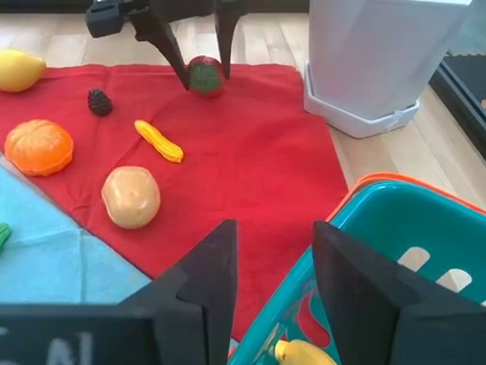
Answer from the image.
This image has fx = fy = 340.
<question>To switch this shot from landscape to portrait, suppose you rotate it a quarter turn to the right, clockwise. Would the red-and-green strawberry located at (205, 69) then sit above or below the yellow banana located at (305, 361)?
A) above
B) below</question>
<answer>A</answer>
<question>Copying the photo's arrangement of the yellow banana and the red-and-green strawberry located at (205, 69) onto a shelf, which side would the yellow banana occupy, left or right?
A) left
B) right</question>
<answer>B</answer>
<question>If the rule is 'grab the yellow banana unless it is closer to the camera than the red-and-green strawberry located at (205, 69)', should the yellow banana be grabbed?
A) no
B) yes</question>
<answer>A</answer>
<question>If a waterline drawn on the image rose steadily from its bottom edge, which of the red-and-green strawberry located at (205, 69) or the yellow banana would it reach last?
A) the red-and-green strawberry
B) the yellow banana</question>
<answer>A</answer>
